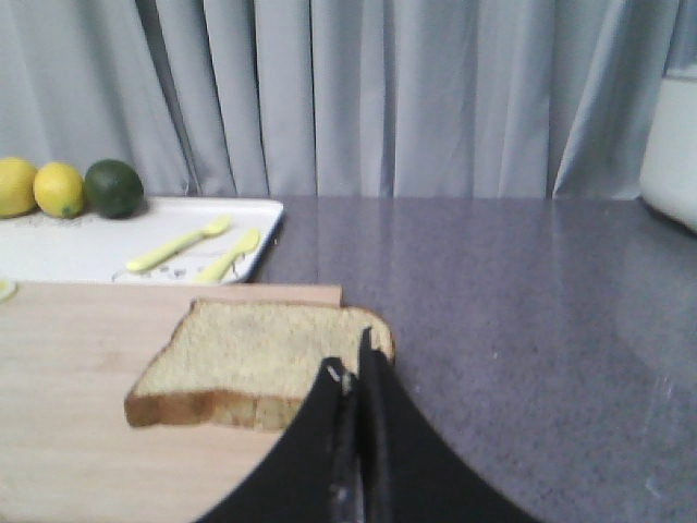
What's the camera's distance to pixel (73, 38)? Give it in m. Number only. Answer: 0.717
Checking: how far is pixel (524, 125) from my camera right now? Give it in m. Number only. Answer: 0.733
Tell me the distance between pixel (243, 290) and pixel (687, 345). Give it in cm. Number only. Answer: 34.0
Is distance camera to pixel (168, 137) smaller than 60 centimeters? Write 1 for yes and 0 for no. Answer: 0
